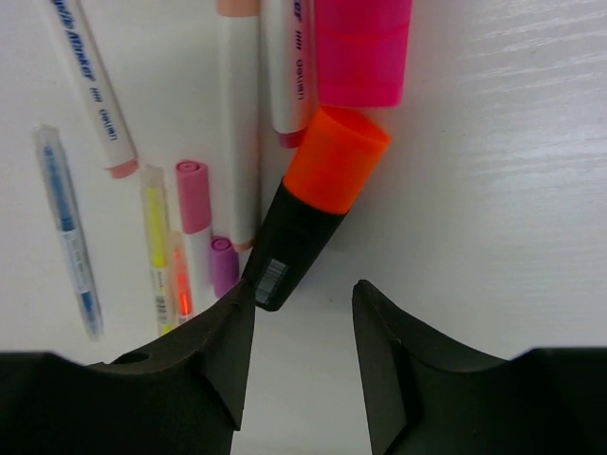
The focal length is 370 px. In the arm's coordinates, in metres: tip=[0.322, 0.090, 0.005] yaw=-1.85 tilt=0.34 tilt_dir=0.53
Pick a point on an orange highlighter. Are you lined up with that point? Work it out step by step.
Orange highlighter: pixel (342, 147)
Where the gripper would land: (309, 270)
Gap right in the picture ≈ 0.013 m
Gap up in the picture ≈ 0.058 m
Picture right, in the arm's axes = (cos(yaw), sin(yaw)) = (cos(-1.85), sin(-1.85)) = (-0.276, -0.961)
Picture up, in the arm's axes = (-sin(yaw), cos(yaw)) = (0.961, -0.276)
Move = gap right · picture right + gap up · picture up = 0.013 · (-0.276, -0.961) + 0.058 · (0.961, -0.276) = (0.052, -0.029) m
Target = tip + move = (0.322, 0.090) + (0.052, -0.029) = (0.374, 0.061) m
Length of the move = √(0.052² + (-0.029)²) = 0.060 m
Lined up (within 0.02 m)? 0.060 ≥ 0.02, so no
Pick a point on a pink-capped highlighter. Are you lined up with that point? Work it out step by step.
Pink-capped highlighter: pixel (361, 33)
Where the gripper would land: (309, 270)
Gap right in the picture ≈ 0.016 m
Gap up in the picture ≈ 0.090 m
Picture right, in the arm's axes = (cos(yaw), sin(yaw)) = (cos(-1.85), sin(-1.85)) = (-0.276, -0.961)
Picture up, in the arm's axes = (-sin(yaw), cos(yaw)) = (0.961, -0.276)
Move = gap right · picture right + gap up · picture up = 0.016 · (-0.276, -0.961) + 0.090 · (0.961, -0.276) = (0.082, -0.040) m
Target = tip + move = (0.322, 0.090) + (0.082, -0.040) = (0.404, 0.050) m
Length of the move = √(0.082² + (-0.040)²) = 0.091 m
Lined up (within 0.02 m)? 0.091 ≥ 0.02, so no
